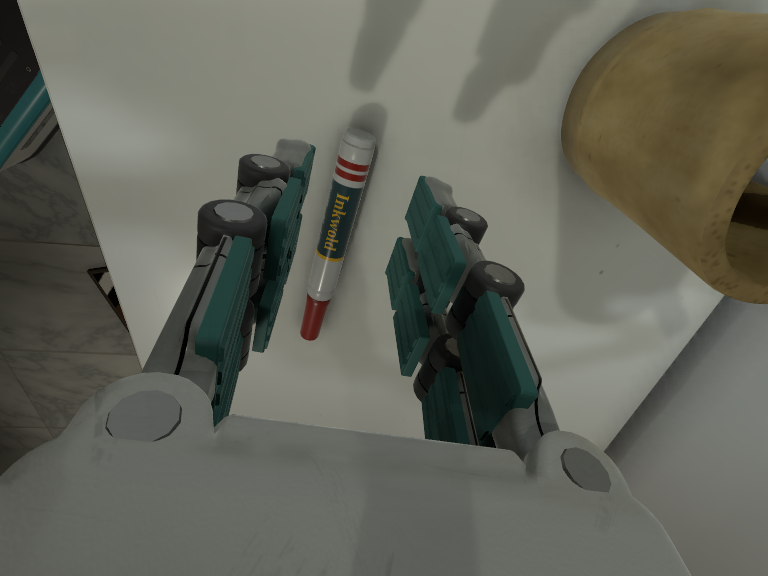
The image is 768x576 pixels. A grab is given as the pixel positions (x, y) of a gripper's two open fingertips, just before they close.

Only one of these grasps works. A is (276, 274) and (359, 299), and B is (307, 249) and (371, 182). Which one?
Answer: A

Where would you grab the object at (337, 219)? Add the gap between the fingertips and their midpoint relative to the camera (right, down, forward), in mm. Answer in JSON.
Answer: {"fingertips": [[298, 238], [362, 252]], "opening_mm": 39, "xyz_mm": [-32, -26, 241]}

